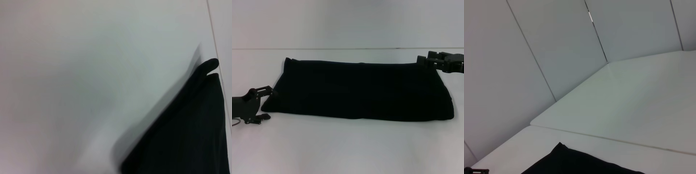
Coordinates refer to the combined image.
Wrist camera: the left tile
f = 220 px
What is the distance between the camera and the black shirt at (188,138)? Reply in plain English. I'd say 0.243 m.
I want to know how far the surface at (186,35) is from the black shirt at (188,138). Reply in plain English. 0.122 m
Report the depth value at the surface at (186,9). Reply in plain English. Around 0.266 m.
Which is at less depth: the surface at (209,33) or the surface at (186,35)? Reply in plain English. The surface at (186,35) sits closer.
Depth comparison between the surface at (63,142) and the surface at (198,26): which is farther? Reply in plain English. The more distant is the surface at (198,26).
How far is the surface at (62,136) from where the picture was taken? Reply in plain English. Close to 0.140 m.
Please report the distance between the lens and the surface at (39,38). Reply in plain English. I'd estimate 0.125 m.
